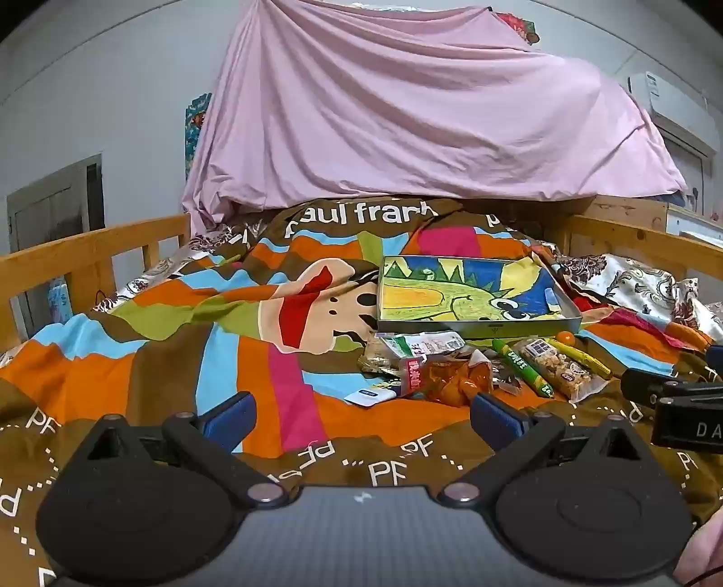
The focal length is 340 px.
[request] Find the distance between the spot at pixel (162, 178) and the camera.
[reply] 107.7 cm
[request] Is a green stick in the frame?
[reply] yes
[request] I'd like the distance from the camera to the tray. It may not be in the frame, in which case answer "absent".
[reply] 48.6 cm
[request] whether the spot at pixel (429, 383) is farther from the viewer than the spot at pixel (285, 479)
[reply] yes
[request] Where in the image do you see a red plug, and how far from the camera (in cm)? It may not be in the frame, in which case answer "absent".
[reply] absent
